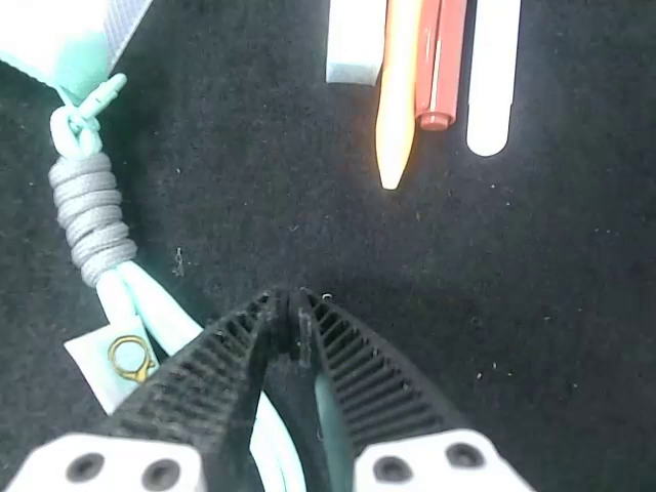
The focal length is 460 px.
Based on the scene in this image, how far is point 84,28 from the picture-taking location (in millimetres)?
146

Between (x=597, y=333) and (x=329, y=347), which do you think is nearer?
(x=329, y=347)

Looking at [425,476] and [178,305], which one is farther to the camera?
[178,305]

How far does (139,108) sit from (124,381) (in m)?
0.086

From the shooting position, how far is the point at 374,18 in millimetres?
145

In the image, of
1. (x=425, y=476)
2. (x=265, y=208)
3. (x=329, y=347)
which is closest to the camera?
(x=425, y=476)

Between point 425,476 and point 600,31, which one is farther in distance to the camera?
point 600,31

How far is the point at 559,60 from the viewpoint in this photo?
15.5cm

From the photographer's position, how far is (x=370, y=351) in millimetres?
107

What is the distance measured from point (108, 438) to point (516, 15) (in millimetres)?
163

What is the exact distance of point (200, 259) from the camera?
15.0cm

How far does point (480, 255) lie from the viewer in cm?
15.4

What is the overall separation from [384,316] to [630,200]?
3.61 inches

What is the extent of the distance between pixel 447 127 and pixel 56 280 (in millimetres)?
134

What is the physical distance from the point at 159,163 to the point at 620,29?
6.35 inches

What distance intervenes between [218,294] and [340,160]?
5.9 cm

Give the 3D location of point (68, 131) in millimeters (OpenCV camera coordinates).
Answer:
(-77, -33, 132)

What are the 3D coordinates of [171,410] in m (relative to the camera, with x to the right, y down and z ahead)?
(-0.032, 0.032, 0.089)

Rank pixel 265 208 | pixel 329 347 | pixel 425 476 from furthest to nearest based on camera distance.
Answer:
pixel 265 208 → pixel 329 347 → pixel 425 476

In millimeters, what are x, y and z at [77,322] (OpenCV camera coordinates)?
(-81, 24, 145)

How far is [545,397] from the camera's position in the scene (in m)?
0.152

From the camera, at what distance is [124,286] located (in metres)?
0.137

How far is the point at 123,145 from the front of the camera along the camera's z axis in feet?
0.496
